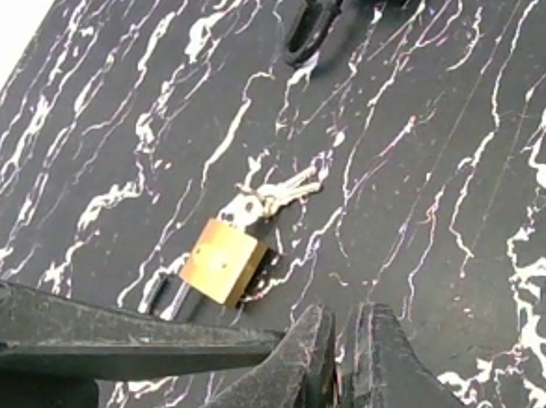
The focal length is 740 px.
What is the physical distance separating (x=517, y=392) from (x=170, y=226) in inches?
10.24

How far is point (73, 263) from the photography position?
1.744 ft

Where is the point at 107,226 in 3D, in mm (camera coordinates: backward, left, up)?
(-524, 111, -16)

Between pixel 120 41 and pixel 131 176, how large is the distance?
149 mm

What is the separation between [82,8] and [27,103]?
10.0cm

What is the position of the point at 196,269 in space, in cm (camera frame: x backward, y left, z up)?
(-42.1, 4.2, -3.7)

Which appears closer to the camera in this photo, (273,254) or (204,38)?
(273,254)

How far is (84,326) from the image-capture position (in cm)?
19.5

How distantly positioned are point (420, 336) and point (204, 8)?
0.338 meters

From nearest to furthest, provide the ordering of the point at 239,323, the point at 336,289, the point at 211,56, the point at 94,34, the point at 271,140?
1. the point at 336,289
2. the point at 239,323
3. the point at 271,140
4. the point at 211,56
5. the point at 94,34

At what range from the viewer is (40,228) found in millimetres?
579

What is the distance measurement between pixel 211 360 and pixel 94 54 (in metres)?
0.489

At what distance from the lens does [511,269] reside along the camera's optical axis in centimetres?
30.8

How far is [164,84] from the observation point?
0.554 meters

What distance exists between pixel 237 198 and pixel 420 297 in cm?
15.1

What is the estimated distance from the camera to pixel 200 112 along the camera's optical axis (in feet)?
1.672

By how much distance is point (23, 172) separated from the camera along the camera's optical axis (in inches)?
25.00

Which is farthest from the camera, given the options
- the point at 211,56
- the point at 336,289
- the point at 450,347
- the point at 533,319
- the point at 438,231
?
the point at 211,56

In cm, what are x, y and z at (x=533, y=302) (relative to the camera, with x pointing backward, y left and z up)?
(-29.5, -10.9, -4.1)

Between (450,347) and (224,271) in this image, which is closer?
(450,347)

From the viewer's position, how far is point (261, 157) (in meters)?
0.449

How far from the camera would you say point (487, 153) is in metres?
0.342

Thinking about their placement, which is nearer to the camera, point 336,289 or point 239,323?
point 336,289
